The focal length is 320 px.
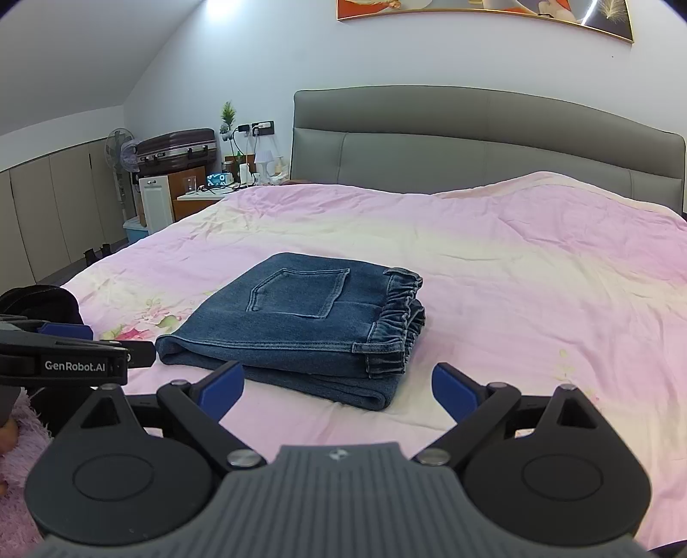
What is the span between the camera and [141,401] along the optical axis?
7.5 centimetres

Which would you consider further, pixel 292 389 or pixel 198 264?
pixel 198 264

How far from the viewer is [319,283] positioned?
0.487 m

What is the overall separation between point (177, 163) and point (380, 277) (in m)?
1.928

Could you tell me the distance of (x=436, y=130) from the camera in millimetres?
1175

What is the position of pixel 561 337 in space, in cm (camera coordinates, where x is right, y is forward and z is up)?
(34.4, 41.2, -7.8)

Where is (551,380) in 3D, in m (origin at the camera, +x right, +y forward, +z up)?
(0.271, 0.338, -0.121)

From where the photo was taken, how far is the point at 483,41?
39.88 inches

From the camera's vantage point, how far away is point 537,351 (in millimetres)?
394

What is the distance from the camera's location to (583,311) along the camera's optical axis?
0.463 meters

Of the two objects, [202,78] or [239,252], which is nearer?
[239,252]

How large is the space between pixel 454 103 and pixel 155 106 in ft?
8.189

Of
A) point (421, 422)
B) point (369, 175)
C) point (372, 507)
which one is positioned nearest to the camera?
point (372, 507)

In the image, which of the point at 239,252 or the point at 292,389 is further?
the point at 239,252

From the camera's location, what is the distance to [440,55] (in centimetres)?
114.1

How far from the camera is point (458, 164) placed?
1133mm

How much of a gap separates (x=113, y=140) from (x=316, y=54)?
7.578 feet

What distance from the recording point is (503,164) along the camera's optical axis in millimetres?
1052

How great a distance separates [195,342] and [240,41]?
210.7 centimetres

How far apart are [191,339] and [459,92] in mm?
1319

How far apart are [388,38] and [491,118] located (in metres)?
0.690

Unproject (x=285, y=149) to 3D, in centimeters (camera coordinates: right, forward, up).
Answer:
(-34.5, 174.9, 82.8)

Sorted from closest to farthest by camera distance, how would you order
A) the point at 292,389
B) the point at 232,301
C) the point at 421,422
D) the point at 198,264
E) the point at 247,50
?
the point at 421,422
the point at 292,389
the point at 232,301
the point at 198,264
the point at 247,50
